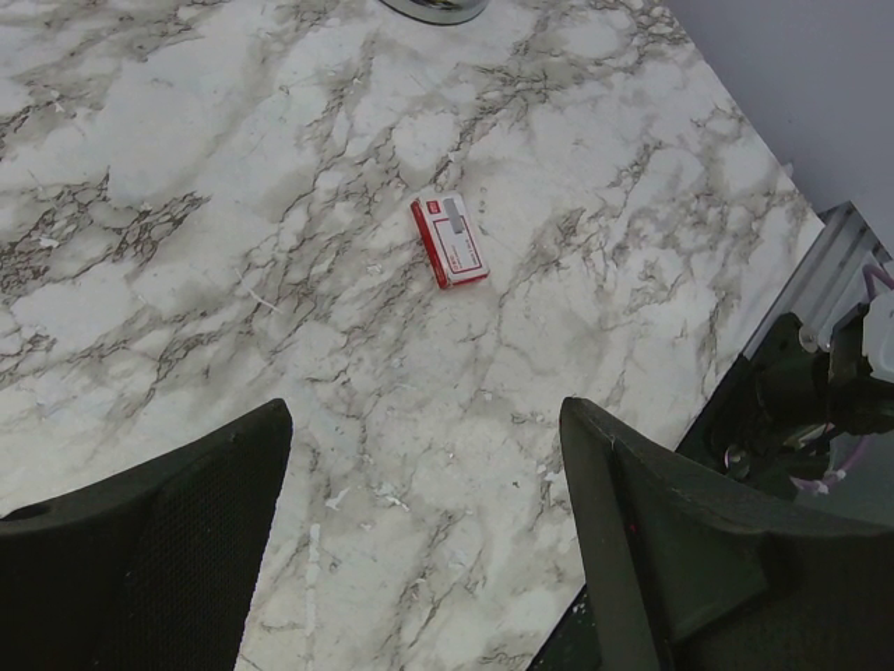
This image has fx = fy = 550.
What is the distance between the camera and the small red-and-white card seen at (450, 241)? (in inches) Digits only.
15.9
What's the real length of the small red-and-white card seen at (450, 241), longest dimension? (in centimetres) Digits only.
7.0
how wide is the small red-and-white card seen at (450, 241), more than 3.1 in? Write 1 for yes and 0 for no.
0
